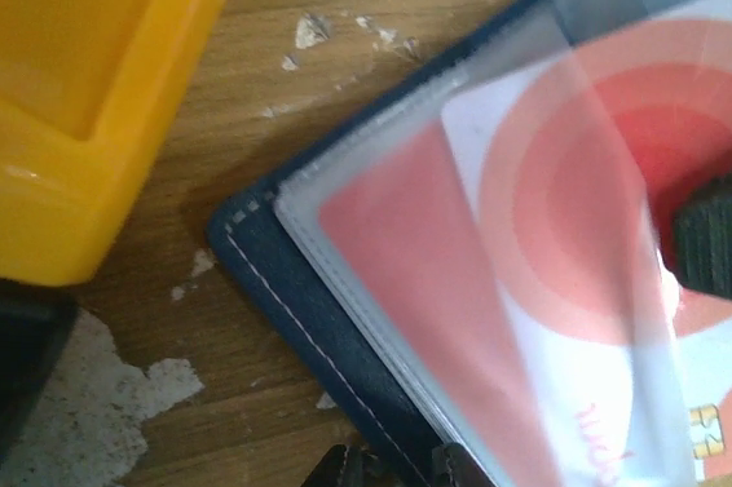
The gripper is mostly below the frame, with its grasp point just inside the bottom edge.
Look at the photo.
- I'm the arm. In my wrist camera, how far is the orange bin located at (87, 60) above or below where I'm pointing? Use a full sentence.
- Relative to where the jaws point in the wrist view, the orange bin located at (87, 60) is 7.1 cm up.
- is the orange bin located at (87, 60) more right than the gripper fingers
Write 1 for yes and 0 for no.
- 0
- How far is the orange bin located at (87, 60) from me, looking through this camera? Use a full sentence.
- The camera is separated from the orange bin located at (87, 60) by 4.9 cm.
